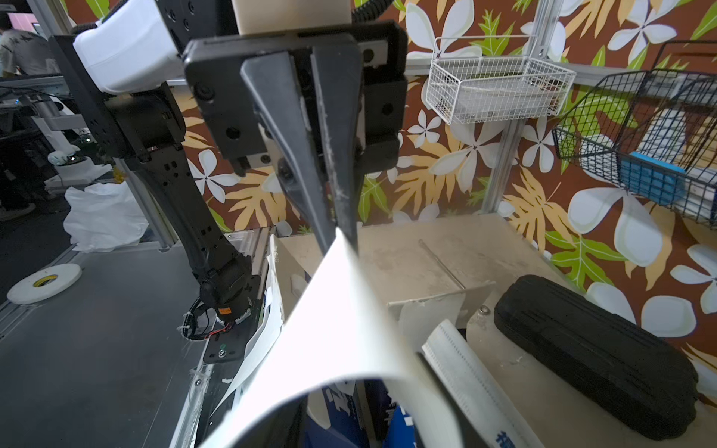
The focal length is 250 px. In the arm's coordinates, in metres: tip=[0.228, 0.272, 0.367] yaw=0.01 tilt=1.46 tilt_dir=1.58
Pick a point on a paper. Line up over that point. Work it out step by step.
Paper: at (314, 353)
Going straight down, the gripper lands at: (358, 366)
Error right in the picture ≈ -0.010 m
Error up in the picture ≈ -0.019 m, ignoring height (the point only appears above the landing spot because of the viewpoint)
Picture right, in the arm's axes = (cos(yaw), sin(yaw)) = (cos(0.01), sin(0.01)) = (1.000, 0.010)
Picture up, in the arm's axes = (-sin(yaw), cos(yaw)) = (-0.010, 1.000)
Move = error right · picture right + error up · picture up = -0.010 · (1.000, 0.010) + (-0.019) · (-0.010, 1.000) = (-0.010, -0.019) m
New position = tip + move = (0.228, 0.272) + (-0.010, -0.019) = (0.218, 0.253) m
Length of the move = √((-0.010)² + (-0.019)²) = 0.021 m
Lined up before moving (within 0.02 m)? 0.021 ≥ 0.02, so no
